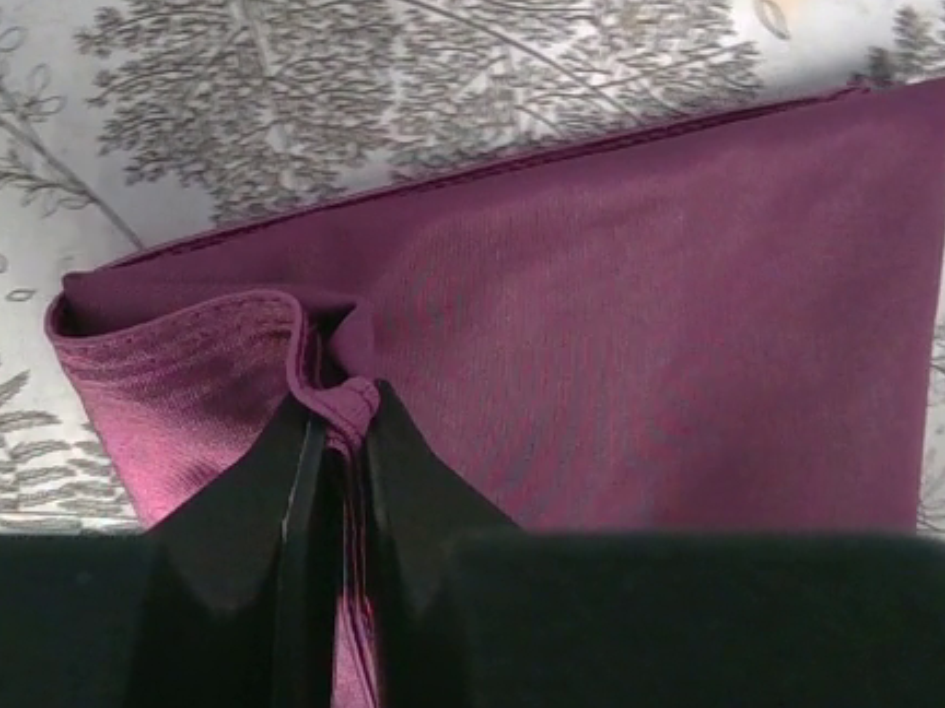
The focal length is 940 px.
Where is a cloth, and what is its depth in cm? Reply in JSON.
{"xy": [637, 304], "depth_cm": 18.6}
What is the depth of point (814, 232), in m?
0.186
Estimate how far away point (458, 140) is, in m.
0.170
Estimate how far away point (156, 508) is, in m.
0.180
